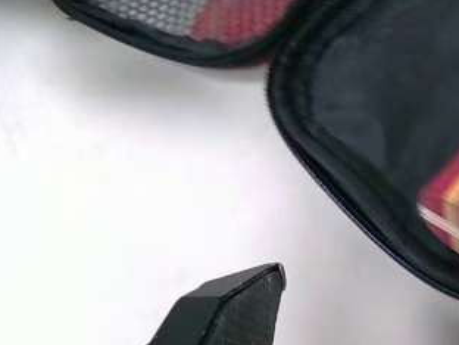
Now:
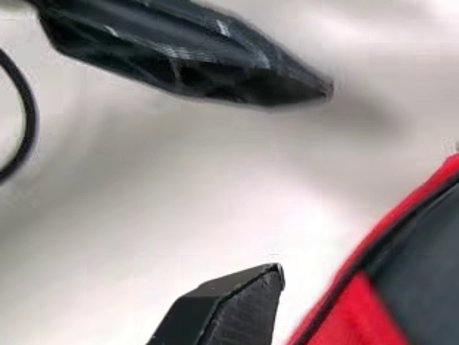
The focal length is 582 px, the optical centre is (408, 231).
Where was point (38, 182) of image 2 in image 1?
out of view
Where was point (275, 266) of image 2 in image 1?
on the gripper
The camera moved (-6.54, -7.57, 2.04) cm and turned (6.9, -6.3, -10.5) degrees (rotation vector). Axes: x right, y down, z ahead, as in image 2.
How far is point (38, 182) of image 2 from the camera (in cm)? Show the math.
In image 1: out of view, so can't triangulate
Depth by eye ~ 24.7 cm
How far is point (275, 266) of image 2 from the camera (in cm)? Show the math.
In image 1: it moves with the camera, so can't triangulate
Depth by eye ~ 10.5 cm
